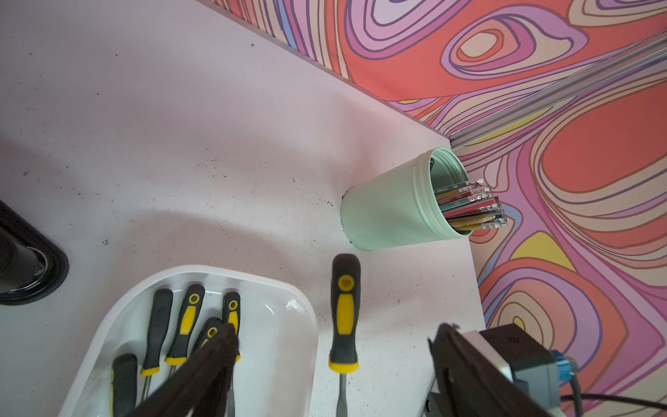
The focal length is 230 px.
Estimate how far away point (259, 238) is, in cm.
28.1
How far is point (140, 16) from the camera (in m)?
0.26
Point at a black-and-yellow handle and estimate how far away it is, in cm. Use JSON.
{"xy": [191, 307], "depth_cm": 21.2}
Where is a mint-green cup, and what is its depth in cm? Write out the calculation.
Location: (390, 212)
Opposite edges: (400, 165), (410, 244)
Size in pixels = √((410 - 400)² + (244 - 165)²) = 80 px
Real size ≈ 9.6 cm
Depth = focal length × real size / size in pixels = 230 × 9.6 / 80 = 27.6 cm
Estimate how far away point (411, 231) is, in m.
0.28
